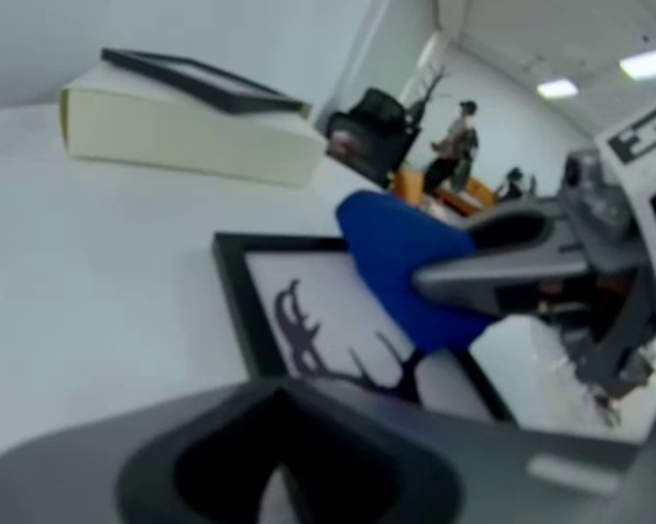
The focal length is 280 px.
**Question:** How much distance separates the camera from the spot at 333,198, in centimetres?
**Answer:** 31.9

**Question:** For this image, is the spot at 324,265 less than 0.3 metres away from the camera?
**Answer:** yes

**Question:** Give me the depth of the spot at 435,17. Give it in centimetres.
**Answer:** 288.9

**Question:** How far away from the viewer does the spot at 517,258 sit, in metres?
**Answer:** 0.144

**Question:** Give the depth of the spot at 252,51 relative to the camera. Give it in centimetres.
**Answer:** 64.3

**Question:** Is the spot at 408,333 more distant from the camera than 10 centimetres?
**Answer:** yes

